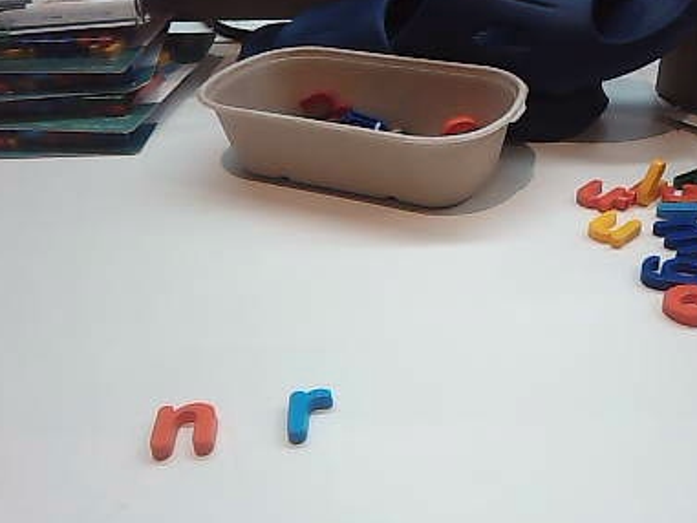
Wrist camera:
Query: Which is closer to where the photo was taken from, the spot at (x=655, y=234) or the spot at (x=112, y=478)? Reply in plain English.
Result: The spot at (x=112, y=478) is nearer.
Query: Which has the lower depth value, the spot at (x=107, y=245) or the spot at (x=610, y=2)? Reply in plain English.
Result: The spot at (x=107, y=245) is closest.
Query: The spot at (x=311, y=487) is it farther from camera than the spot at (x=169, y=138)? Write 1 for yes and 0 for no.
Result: 0
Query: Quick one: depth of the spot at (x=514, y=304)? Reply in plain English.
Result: Somewhere near 37.6 centimeters.
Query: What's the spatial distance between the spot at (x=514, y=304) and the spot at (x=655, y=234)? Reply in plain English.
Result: They're about 9.8 centimeters apart.
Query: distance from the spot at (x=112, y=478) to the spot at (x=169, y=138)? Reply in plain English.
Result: Approximately 30.6 centimeters.
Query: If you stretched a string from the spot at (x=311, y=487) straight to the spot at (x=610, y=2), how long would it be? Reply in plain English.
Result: approx 38.1 centimeters
